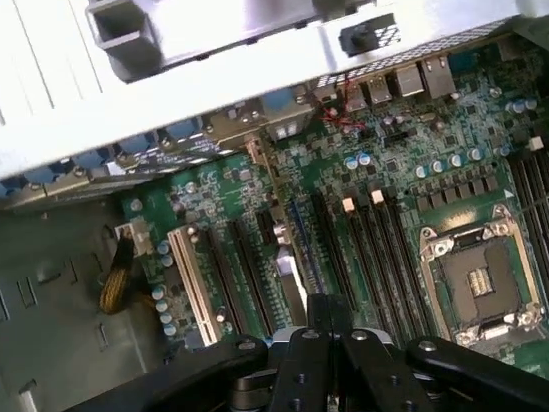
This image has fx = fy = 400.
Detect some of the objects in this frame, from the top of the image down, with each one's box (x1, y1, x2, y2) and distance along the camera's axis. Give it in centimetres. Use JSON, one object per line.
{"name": "red wire", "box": [319, 74, 365, 129], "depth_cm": 27.4}
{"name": "black memory slot", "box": [311, 193, 357, 311], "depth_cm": 27.5}
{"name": "black memory slot", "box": [386, 197, 434, 336], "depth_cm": 28.4}
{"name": "black memory slot", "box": [359, 207, 406, 344], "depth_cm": 28.3}
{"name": "black memory slot", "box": [374, 207, 419, 341], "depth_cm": 27.9}
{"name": "black memory slot", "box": [255, 209, 277, 245], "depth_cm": 27.3}
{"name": "black memory slot", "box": [348, 214, 389, 330], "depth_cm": 27.8}
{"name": "black memory slot", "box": [228, 219, 276, 336], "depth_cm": 27.7}
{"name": "black memory slot", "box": [202, 228, 249, 334], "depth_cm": 28.0}
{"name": "beige expansion slot", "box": [168, 228, 222, 346], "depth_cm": 27.2}
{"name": "black yellow cable bundle", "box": [99, 235, 153, 315], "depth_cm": 21.8}

